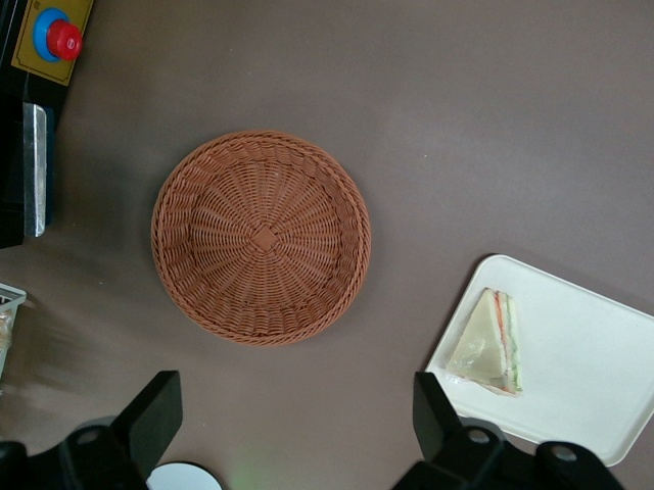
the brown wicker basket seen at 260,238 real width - 29cm
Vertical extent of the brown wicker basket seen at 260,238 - 6cm
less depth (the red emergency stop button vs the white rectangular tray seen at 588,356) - The red emergency stop button
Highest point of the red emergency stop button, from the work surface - 9cm
